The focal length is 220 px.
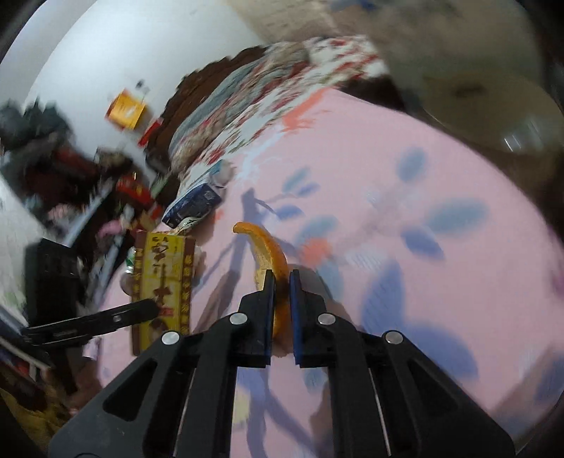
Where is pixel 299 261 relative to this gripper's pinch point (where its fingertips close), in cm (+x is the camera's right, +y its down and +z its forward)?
(1.2, -0.9, 4.3)

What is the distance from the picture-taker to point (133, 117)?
5.581ft

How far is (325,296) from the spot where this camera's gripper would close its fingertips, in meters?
0.032

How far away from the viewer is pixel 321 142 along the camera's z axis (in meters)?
0.270

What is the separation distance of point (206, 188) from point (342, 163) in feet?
0.725

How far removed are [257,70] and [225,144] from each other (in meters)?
1.015

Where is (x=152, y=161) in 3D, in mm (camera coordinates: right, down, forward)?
(-1432, -717, 2021)

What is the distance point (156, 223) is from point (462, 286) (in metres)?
2.179

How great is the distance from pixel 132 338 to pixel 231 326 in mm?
150

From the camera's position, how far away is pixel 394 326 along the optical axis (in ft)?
0.328

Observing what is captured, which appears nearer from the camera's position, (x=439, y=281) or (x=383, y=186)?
(x=439, y=281)

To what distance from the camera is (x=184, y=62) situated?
1.651 meters

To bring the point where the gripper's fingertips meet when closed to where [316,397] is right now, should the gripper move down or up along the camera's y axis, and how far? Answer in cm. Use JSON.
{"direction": "down", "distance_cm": 6.5}

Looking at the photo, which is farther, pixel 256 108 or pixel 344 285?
pixel 256 108

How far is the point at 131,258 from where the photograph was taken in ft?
1.201

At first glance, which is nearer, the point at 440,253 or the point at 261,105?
the point at 440,253

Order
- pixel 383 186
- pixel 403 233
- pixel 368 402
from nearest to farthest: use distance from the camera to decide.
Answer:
pixel 368 402 < pixel 403 233 < pixel 383 186

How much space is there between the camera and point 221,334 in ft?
0.229

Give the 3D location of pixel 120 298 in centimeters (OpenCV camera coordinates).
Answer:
(-45.8, 20.5, 46.3)

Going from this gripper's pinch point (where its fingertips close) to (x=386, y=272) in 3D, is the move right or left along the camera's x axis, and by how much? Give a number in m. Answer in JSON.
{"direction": "right", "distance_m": 0.064}

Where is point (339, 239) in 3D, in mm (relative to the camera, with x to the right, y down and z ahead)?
(44, 10, 160)

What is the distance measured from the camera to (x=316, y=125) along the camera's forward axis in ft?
1.042

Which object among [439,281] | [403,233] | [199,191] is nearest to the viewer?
[439,281]

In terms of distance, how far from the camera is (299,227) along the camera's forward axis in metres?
0.197

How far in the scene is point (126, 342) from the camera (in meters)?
0.285

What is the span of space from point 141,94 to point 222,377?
103.80 inches
